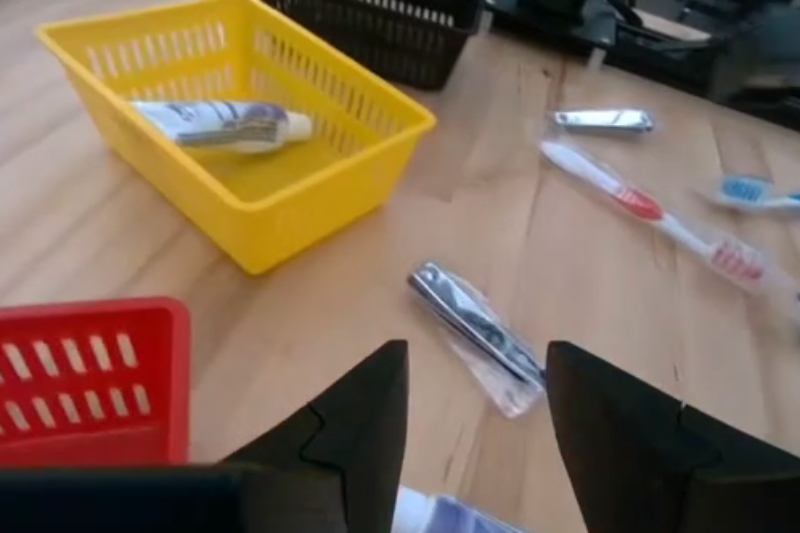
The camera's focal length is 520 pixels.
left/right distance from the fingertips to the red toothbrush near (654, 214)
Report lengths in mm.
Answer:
right: 125mm
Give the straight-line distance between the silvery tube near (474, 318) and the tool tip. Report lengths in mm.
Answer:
125mm
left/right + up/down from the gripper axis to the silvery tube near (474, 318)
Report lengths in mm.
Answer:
right: 8mm and down: 42mm
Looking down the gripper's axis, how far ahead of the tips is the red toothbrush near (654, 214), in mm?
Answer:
217mm
